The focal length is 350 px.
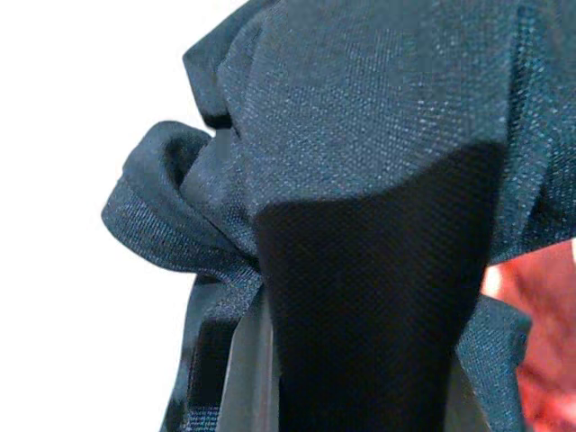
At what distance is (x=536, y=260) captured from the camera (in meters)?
0.22
